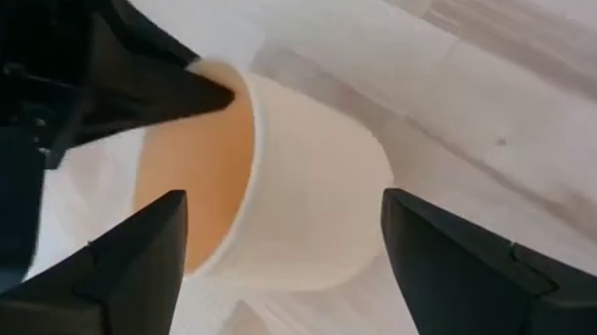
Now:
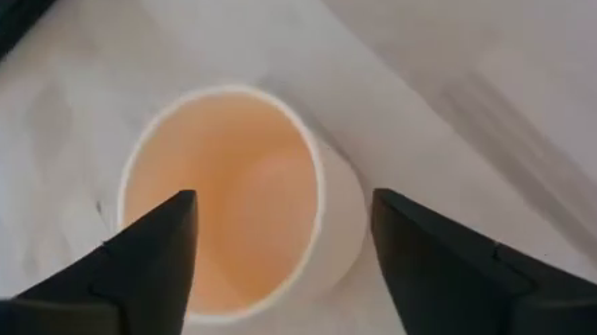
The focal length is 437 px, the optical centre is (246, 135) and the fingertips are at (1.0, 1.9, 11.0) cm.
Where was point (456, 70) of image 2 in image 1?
out of view
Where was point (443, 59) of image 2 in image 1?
out of view
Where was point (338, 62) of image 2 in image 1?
[326, 9]
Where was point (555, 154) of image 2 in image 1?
[568, 27]
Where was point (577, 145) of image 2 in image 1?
[588, 11]
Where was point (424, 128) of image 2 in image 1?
[427, 44]
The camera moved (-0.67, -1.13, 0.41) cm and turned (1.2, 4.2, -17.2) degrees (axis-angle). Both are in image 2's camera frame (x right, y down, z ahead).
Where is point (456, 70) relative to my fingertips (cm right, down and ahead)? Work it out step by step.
Same point in image 1: out of view, so can't triangulate
Depth ≈ 21.6 cm
Right of the camera = (x − centre x) × depth ÷ focal length = (456 − 246) × 21.6 ÷ 437 = 10.4 cm
Down from the camera = (y − centre y) × depth ÷ focal length = (70 − 135) × 21.6 ÷ 437 = -3.2 cm
From the fingertips = (right, down, depth) − fingertips = (10.4, -3.2, 21.6) − (1.0, 1.9, 11.0) = (9.4, -5.1, 10.6) cm
If I closed now, would that point be between the fingertips? no
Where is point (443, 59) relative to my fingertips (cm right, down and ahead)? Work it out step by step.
Same point in image 1: out of view, so can't triangulate
Depth ≈ 22.0 cm
Right of the camera = (x − centre x) × depth ÷ focal length = (443 − 246) × 22.0 ÷ 437 = 9.9 cm
Down from the camera = (y − centre y) × depth ÷ focal length = (59 − 135) × 22.0 ÷ 437 = -3.8 cm
From the fingertips = (right, down, depth) − fingertips = (9.9, -3.8, 22.0) − (1.0, 1.9, 11.0) = (8.9, -5.7, 11.0) cm
If I closed now, would that point be between the fingertips? no
